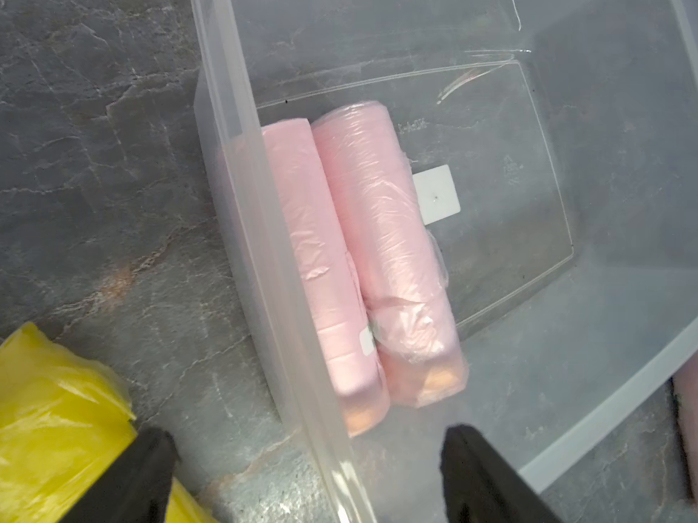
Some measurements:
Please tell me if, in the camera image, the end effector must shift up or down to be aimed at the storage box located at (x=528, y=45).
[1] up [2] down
[1] up
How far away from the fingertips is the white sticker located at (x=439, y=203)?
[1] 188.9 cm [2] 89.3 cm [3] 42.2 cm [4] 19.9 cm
[4] 19.9 cm
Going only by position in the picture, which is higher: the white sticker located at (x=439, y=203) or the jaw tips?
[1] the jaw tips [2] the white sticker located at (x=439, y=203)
[2] the white sticker located at (x=439, y=203)
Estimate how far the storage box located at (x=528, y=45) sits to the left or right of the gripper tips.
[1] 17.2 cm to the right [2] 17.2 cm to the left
[1] 17.2 cm to the right
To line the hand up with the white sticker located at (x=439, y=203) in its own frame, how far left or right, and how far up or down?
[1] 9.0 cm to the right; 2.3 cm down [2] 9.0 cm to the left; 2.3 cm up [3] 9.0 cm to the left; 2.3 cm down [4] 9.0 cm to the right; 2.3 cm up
[1] 9.0 cm to the right; 2.3 cm down
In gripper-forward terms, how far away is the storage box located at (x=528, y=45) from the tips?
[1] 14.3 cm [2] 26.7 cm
[2] 26.7 cm
